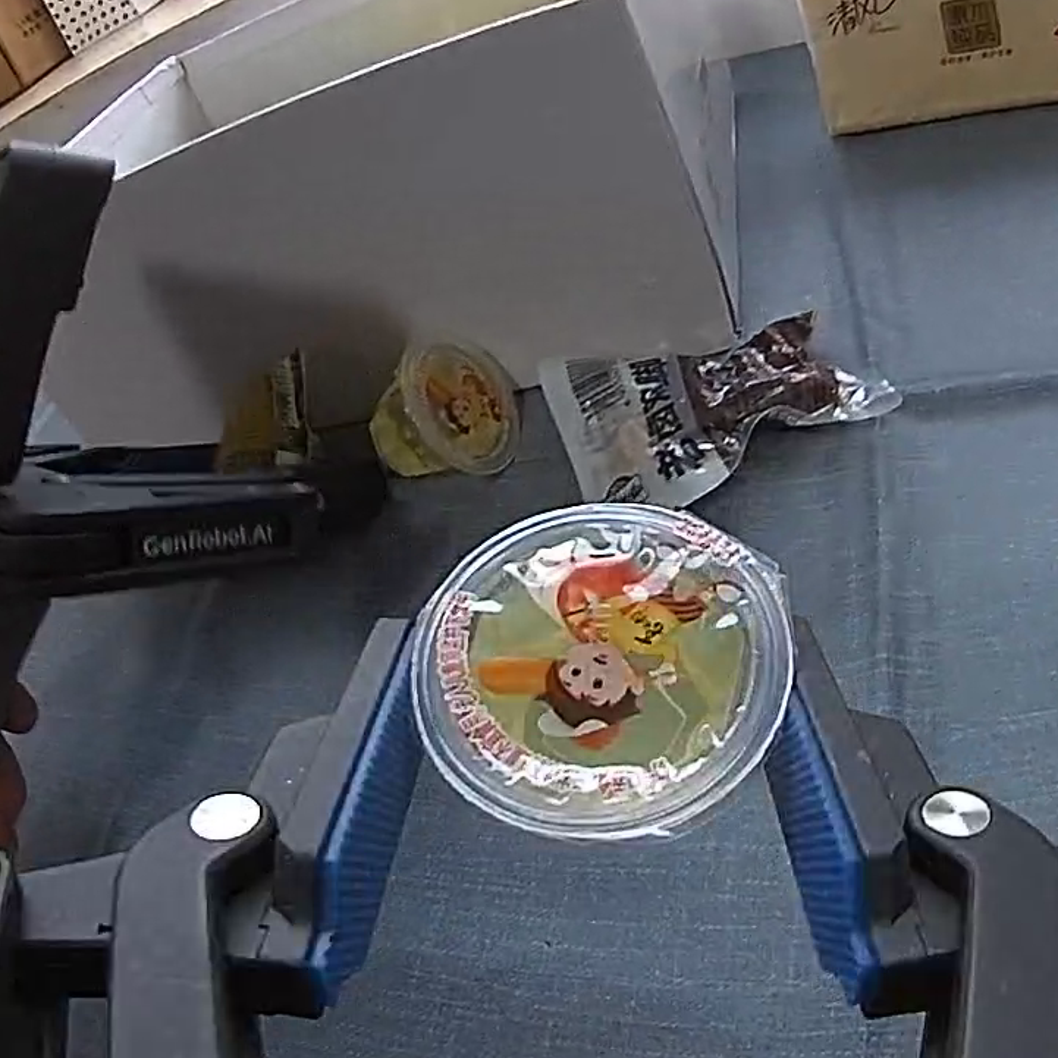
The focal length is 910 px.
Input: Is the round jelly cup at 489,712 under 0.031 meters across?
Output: no
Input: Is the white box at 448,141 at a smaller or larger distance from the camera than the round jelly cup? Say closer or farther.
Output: farther
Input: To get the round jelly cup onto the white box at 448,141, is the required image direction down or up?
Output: up
